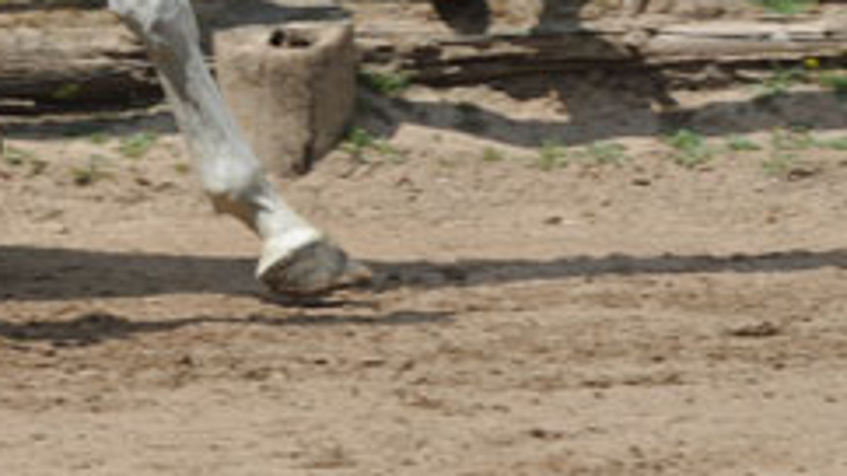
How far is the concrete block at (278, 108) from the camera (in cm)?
1387.5
